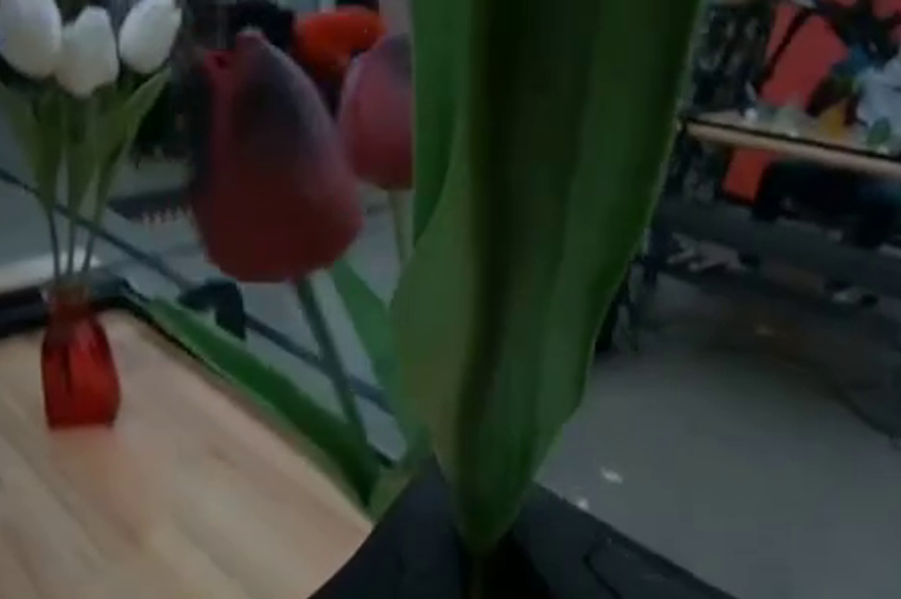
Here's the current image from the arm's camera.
[request] Scanning the photo from the right edge inward, does the red vase located at (80, 373) show up later than the broad green leaf located at (551, 80)?
[reply] yes
[request] If an editor dragged the two together until they overlapped, respecting occlusion by depth, which of the broad green leaf located at (551, 80) or the red vase located at (80, 373) would get covered?
[reply] the red vase
[request] Cutting a taut straight cable from the camera to each object, which object, the broad green leaf located at (551, 80) or the red vase located at (80, 373), gets the shorter cable?
[reply] the broad green leaf
[request] Could the gripper sweep through the whole left half of the photo and hit the red vase located at (80, 373)?
[reply] yes
[request] Scanning the photo from top to bottom, which of the broad green leaf located at (551, 80) or the red vase located at (80, 373) would you reach last?
[reply] the red vase
